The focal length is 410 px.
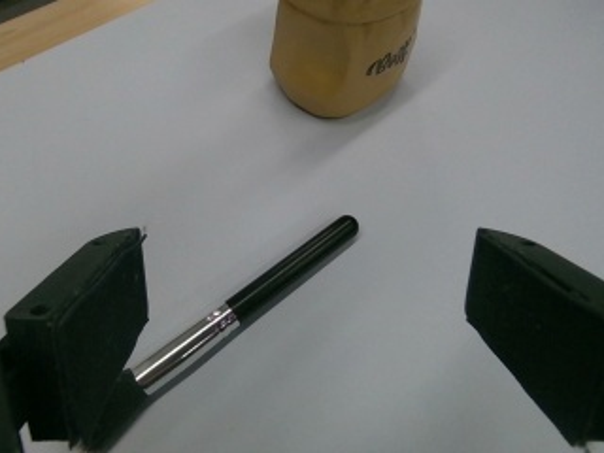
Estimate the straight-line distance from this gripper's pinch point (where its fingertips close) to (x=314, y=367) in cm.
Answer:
7.7

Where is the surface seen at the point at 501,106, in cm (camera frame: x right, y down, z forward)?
(11.9, -7.2, 25.7)

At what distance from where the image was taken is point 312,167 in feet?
0.745

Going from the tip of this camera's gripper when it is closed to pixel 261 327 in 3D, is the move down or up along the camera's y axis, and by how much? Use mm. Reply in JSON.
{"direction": "down", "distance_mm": 37}

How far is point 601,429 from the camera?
73 mm

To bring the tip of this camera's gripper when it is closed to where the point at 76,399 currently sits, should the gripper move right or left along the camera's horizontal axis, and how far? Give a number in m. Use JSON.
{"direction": "left", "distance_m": 0.036}

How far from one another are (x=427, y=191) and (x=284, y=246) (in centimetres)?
8.2

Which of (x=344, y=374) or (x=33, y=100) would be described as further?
(x=33, y=100)

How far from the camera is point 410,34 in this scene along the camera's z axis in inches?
8.86

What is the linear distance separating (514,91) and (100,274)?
0.271 m

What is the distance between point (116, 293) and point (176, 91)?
209mm

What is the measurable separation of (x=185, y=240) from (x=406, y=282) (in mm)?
107

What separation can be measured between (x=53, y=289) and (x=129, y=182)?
165 mm

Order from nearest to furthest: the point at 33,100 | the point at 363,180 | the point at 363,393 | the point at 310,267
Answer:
the point at 363,393 → the point at 310,267 → the point at 363,180 → the point at 33,100

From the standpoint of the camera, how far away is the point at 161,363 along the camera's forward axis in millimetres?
158

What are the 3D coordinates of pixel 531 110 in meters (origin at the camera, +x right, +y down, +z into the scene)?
(0.135, -0.069, 0.255)

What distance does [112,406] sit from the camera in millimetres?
151

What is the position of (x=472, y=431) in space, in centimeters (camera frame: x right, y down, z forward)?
(6.5, 7.8, 16.1)

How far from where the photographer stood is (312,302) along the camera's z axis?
0.186 m

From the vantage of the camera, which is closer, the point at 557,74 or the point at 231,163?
the point at 231,163

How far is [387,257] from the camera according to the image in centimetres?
19.9

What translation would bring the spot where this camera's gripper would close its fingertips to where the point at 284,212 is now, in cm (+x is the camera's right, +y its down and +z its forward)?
(-0.9, -1.5, 9.7)

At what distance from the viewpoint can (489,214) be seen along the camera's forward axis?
0.215 meters

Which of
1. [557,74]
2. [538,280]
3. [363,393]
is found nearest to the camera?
[538,280]

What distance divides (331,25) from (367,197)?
0.086m

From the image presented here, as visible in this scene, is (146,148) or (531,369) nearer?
(531,369)

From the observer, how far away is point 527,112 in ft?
0.835
